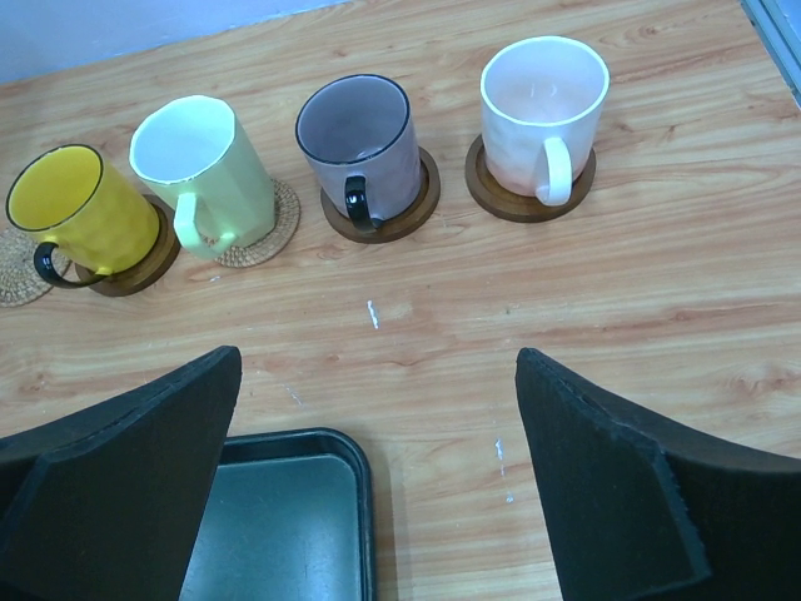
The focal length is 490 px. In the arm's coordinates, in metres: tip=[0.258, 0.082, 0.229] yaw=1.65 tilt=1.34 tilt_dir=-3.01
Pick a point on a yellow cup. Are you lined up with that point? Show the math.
Yellow cup: at (93, 205)
Spot straight below the gripper: (446, 462)
Error right in the picture ≈ -0.267 m
Error up in the picture ≈ 0.189 m
Picture right, in the arm's axes = (cos(yaw), sin(yaw)) = (cos(1.65), sin(1.65)) = (-0.079, 0.997)
Picture up, in the arm's axes = (-sin(yaw), cos(yaw)) = (-0.997, -0.079)
Move = error right · picture right + error up · picture up = -0.267 · (-0.079, 0.997) + 0.189 · (-0.997, -0.079) = (-0.167, -0.281) m
Goal = tip + move = (0.258, 0.082) + (-0.167, -0.281) = (0.091, -0.199) m
Length of the move = √((-0.167)² + (-0.281)²) = 0.327 m
Lined up (within 0.02 m)? 0.327 ≥ 0.02, so no
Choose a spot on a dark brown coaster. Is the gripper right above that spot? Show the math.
Dark brown coaster: at (507, 205)
Spot straight below the gripper: (446, 462)
Error right in the picture ≈ 0.060 m
Error up in the picture ≈ 0.201 m
Picture right, in the arm's axes = (cos(yaw), sin(yaw)) = (cos(1.65), sin(1.65)) = (-0.079, 0.997)
Picture up, in the arm's axes = (-sin(yaw), cos(yaw)) = (-0.997, -0.079)
Move = error right · picture right + error up · picture up = 0.060 · (-0.079, 0.997) + 0.201 · (-0.997, -0.079) = (-0.205, 0.044) m
Goal = tip + move = (0.258, 0.082) + (-0.205, 0.044) = (0.053, 0.126) m
Length of the move = √((-0.205)² + 0.044²) = 0.210 m
Lined up (within 0.02 m)? 0.210 ≥ 0.02, so no
